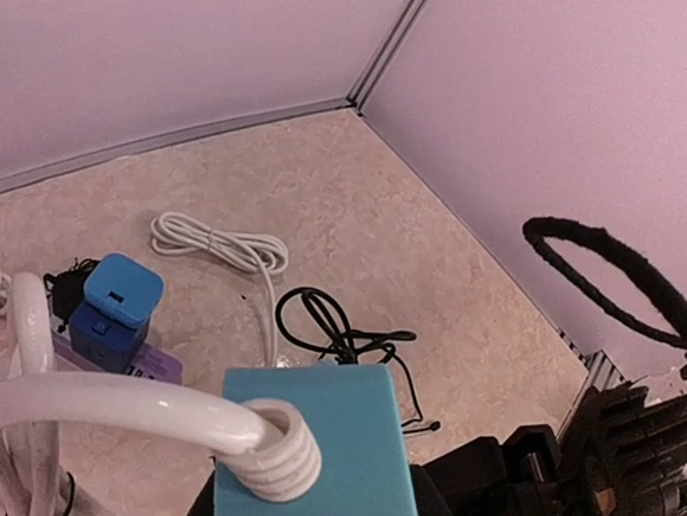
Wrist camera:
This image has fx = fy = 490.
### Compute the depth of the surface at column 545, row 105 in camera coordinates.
About 79.9cm from the camera.

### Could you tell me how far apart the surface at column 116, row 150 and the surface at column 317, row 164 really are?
Looks like 33.1cm.

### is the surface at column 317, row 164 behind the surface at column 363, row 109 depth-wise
no

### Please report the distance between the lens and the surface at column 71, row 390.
Approximately 6.2cm.

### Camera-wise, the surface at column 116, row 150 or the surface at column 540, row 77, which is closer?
The surface at column 116, row 150 is closest.

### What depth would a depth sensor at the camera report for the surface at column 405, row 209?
Depth: 84.8cm.

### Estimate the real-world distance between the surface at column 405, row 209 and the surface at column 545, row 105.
Estimated: 31.9cm.

